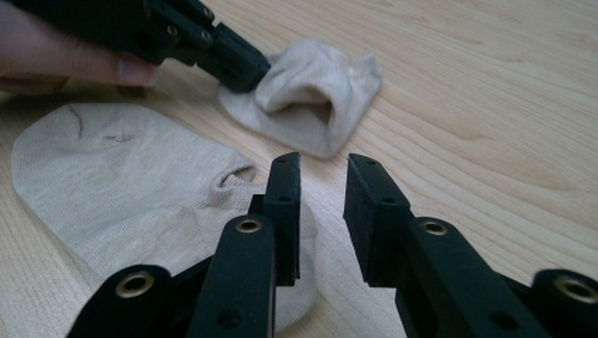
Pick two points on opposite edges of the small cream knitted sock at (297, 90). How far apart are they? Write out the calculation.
Actual size ≈ 6.6 cm
Endpoints: (276, 139), (319, 42)
Apparent size = sqrt((319 - 276)^2 + (139 - 42)^2) = 106 px
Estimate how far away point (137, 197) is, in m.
0.15
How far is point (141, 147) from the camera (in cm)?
17.2
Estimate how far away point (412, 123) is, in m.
0.19
